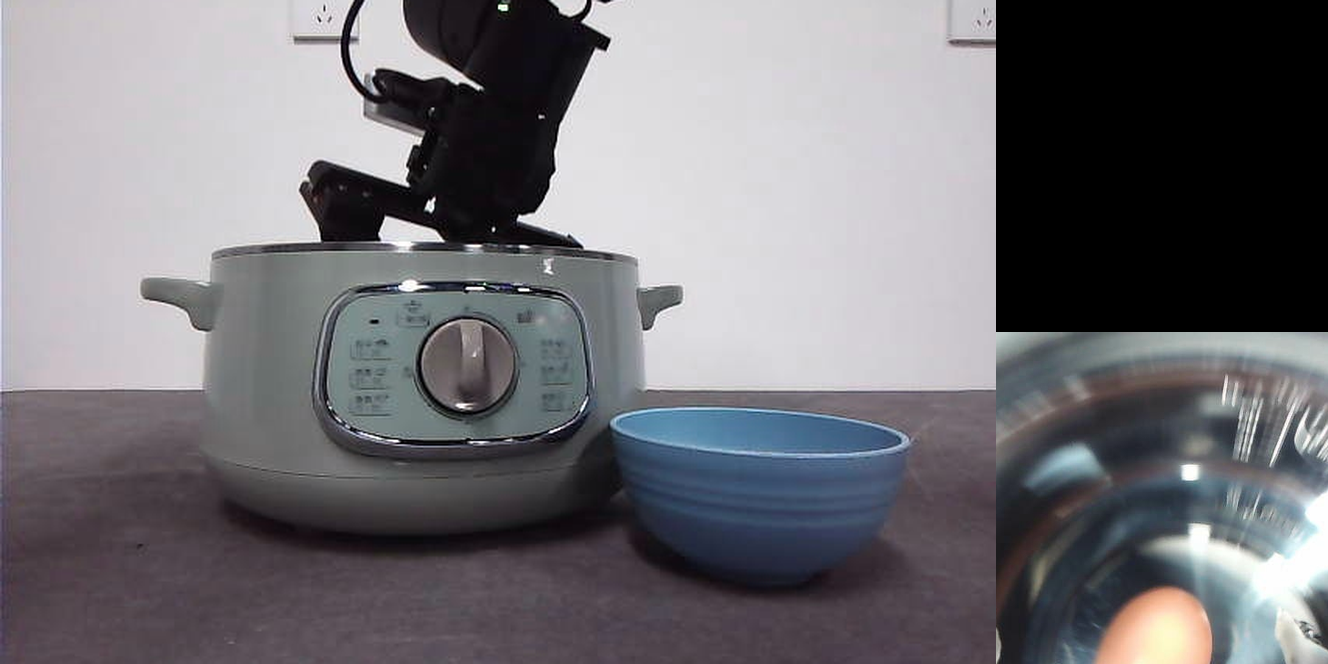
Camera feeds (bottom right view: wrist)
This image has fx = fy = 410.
Measured left/right from the fingertips, the egg at (1153, 659) sits 0.4 cm to the right.
For the fingertips to be even with the egg at (1153, 659), the arm must advance 1.0 cm.
